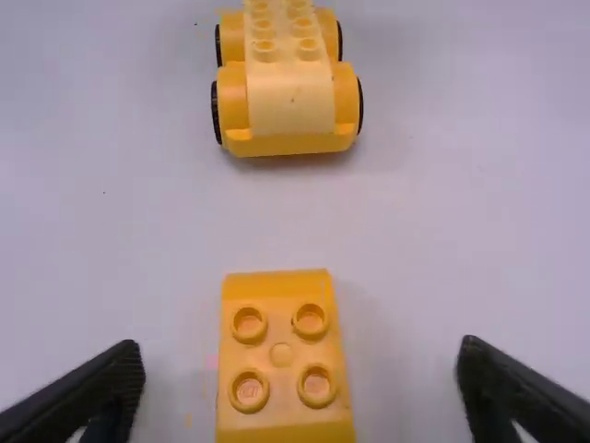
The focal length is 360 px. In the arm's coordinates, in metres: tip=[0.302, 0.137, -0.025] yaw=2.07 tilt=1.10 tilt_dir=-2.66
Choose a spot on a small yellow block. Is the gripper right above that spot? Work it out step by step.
Small yellow block: pixel (281, 370)
Going straight down, the gripper lands at: (298, 358)
Error right in the picture ~ -0.004 m
Error up in the picture ~ -0.005 m
Picture right, in the arm's axes = (cos(yaw), sin(yaw)) = (cos(2.07), sin(2.07)) = (-0.479, 0.878)
Picture up, in the arm's axes = (-sin(yaw), cos(yaw)) = (-0.878, -0.479)
Move = error right * picture right + error up * picture up = -0.004 * (-0.479, 0.878) + (-0.005) * (-0.878, -0.479) = (0.006, -0.001) m
Goal = tip + move = (0.302, 0.137) + (0.006, -0.001) = (0.308, 0.136) m
Distance to move = sqrt(0.006**2 + (-0.001)**2) = 0.006 m
Lined up (within 0.02 m)? 0.006 < 0.02, so yes
